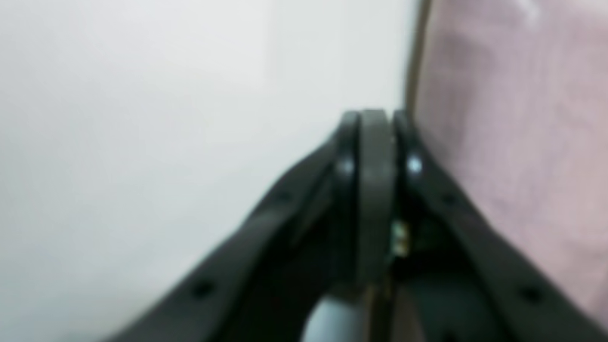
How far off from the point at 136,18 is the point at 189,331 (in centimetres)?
7.0

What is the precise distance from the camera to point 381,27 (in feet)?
0.365

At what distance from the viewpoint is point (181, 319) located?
60 millimetres

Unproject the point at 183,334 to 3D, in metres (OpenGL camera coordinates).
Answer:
(-0.015, -0.022, -0.057)

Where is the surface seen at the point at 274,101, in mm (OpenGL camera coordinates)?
(-7, 18, -106)

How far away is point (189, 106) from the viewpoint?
3.99 inches

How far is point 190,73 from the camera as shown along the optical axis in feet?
0.329

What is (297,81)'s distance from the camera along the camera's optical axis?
0.352 ft

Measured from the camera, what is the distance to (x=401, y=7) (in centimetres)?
11.2

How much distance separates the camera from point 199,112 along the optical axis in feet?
0.334

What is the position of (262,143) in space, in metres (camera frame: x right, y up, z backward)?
(-0.010, 0.007, -0.107)

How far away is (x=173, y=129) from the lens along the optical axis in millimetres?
101

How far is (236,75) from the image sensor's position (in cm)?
10.3
